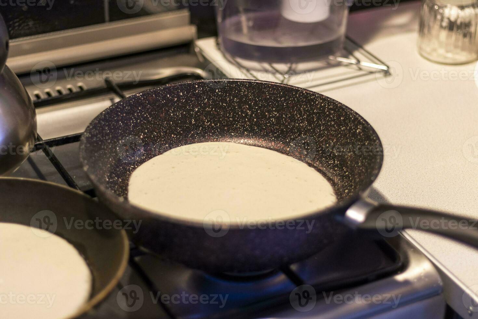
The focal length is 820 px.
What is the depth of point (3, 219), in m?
0.754
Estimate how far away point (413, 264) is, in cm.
75.5
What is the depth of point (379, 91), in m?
1.067
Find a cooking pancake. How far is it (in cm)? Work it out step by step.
Position in the image: (228, 183)
Endpoints: (129, 181), (331, 188)
Size in pixels = √((331 - 129)² + (188 - 181)²) = 202 px
Physical size ≈ 19.7 cm
Depth = focal length · physical size / size in pixels = 820 · 19.7 / 202 = 80.0 cm
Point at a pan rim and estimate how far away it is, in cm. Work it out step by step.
Position in the image: (230, 224)
Endpoints: (82, 162), (381, 157)
Size in pixels = √((381 - 82)² + (162 - 157)²) = 299 px
Physical size ≈ 24.9 cm
Depth = focal length · physical size / size in pixels = 820 · 24.9 / 299 = 68.3 cm
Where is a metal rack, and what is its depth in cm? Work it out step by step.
Position in the image: (292, 71)
Endpoints: (203, 55), (391, 70)
Size in pixels = √((391 - 203)² + (70 - 55)²) = 189 px
Physical size ≈ 25.7 cm
Depth = focal length · physical size / size in pixels = 820 · 25.7 / 189 = 111.5 cm
